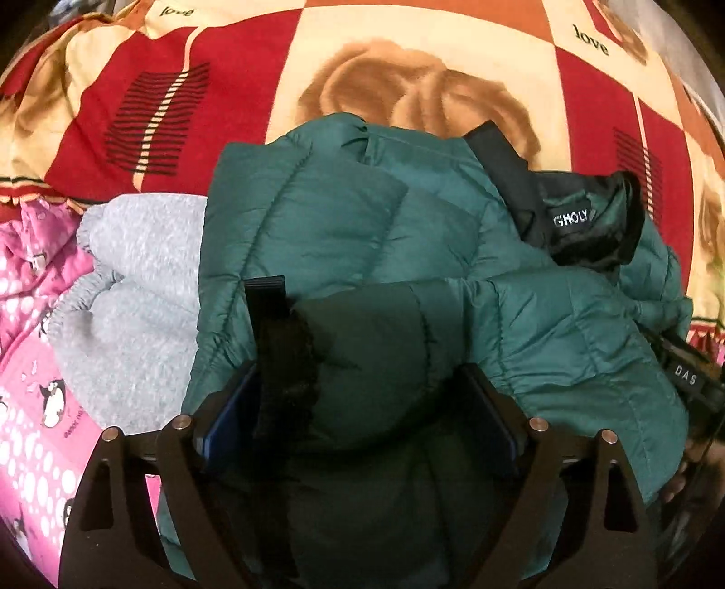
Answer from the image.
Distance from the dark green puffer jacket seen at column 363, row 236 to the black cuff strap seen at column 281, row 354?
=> The distance is about 0.062 meters.
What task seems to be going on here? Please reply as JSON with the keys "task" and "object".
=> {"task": "folding", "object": "dark green puffer jacket"}
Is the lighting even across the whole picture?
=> No, the lower part near the gripper is darker than the upper part.
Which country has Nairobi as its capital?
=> Kenya
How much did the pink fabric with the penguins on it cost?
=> I can't tell its price from a photo.
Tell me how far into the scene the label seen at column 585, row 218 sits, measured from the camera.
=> I'd estimate 0.155 meters.
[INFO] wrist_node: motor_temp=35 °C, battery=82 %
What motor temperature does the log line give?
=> 35 °C
